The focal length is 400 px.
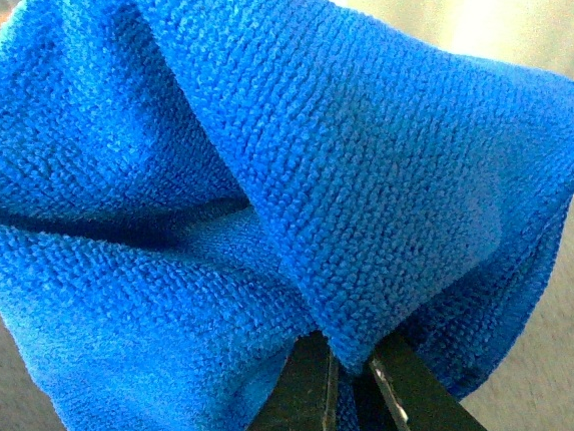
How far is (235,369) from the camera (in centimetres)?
8.4

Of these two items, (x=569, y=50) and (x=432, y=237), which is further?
(x=569, y=50)

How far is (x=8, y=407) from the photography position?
1.026 feet

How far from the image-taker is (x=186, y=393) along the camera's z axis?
9.0 cm

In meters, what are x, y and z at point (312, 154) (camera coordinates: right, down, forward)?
(0.004, -0.010, 0.067)

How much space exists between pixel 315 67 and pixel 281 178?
0.067ft

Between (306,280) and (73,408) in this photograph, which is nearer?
(306,280)

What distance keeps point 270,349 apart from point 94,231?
0.151ft

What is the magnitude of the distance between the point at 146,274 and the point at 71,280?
0.048 ft

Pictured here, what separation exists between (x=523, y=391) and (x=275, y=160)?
333 millimetres

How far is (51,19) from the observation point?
74mm

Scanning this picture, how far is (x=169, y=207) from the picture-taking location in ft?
0.304

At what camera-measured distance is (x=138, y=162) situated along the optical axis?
0.083 m

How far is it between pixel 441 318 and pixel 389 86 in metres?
0.050

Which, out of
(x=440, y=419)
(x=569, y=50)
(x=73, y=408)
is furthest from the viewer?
(x=569, y=50)

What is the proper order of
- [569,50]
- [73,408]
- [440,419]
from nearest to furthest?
[440,419] → [73,408] → [569,50]

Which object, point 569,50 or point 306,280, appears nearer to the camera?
point 306,280

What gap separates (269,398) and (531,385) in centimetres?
32.5

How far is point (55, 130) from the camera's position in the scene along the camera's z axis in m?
0.079

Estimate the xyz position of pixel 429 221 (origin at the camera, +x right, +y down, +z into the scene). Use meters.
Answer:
(0.027, 0.001, 0.076)

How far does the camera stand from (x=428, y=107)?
77mm

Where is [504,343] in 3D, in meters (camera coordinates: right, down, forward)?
(0.056, 0.033, 0.101)

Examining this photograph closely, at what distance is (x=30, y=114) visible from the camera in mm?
78
